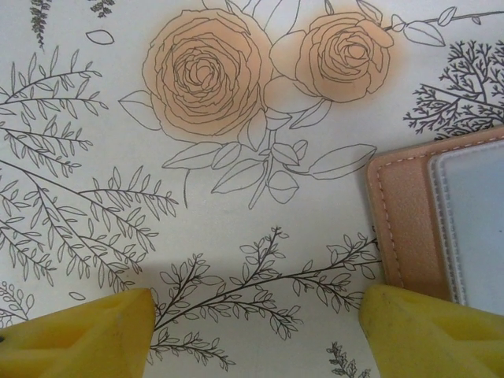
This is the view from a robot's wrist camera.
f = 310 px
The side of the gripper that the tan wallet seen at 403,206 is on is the right.
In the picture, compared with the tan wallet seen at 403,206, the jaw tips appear lower.
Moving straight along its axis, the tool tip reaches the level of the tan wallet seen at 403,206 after 7 millimeters.
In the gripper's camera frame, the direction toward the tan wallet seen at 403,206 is up.
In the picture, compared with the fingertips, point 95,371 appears lower.
